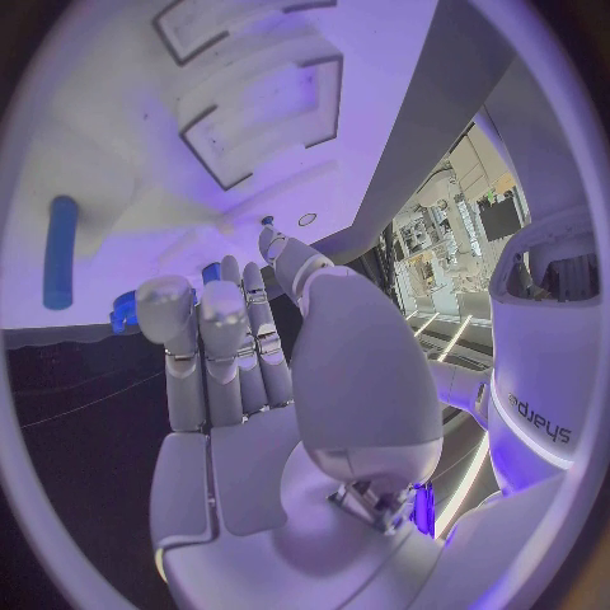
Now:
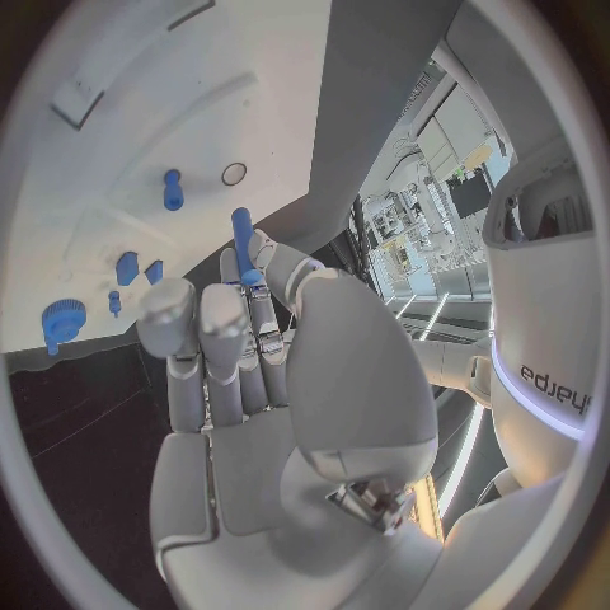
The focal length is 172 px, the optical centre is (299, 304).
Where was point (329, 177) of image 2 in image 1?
[370, 214]
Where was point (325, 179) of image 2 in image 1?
[367, 216]
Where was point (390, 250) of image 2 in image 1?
[416, 264]
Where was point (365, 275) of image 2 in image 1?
[390, 290]
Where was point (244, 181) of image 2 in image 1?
[312, 223]
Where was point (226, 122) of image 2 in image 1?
[312, 190]
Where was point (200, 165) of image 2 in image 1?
[287, 214]
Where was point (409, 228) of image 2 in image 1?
[437, 244]
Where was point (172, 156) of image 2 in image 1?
[271, 208]
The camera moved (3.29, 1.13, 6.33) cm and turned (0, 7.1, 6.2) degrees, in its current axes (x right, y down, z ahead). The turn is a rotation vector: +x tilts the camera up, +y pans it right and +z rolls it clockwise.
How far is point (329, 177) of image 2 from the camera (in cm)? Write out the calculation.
Same point in image 1: (370, 214)
Lens distortion: too large to triangulate
Depth ≈ 22.7 cm
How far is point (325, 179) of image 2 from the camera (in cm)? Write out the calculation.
Same point in image 1: (367, 216)
Lens distortion: too large to triangulate
Depth ≈ 22.8 cm
